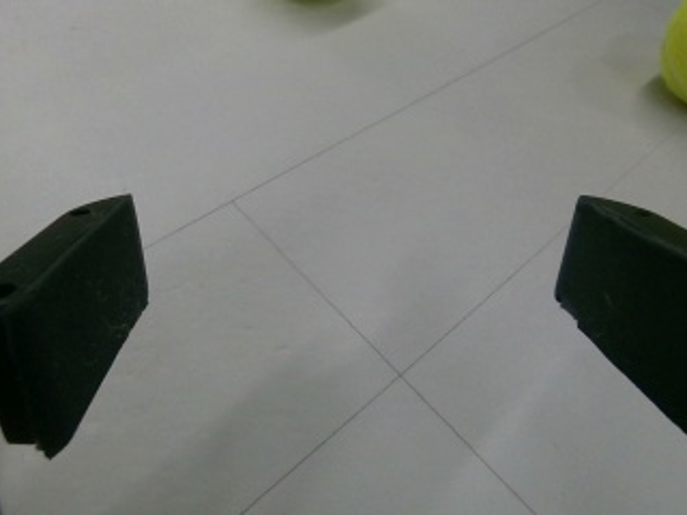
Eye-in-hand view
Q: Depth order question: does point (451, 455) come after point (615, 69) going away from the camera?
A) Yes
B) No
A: B
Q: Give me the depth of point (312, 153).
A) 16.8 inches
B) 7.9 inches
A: B
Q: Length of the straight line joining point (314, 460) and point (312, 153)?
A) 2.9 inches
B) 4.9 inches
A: B
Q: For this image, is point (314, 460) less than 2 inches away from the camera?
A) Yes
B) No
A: B
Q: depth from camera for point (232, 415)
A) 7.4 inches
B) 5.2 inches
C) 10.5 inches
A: B
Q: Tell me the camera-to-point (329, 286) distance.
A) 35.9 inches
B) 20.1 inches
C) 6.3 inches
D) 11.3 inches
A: C
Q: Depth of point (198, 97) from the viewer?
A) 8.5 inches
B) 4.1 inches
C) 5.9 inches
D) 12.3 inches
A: A
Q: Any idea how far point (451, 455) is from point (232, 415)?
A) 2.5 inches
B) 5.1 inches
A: A
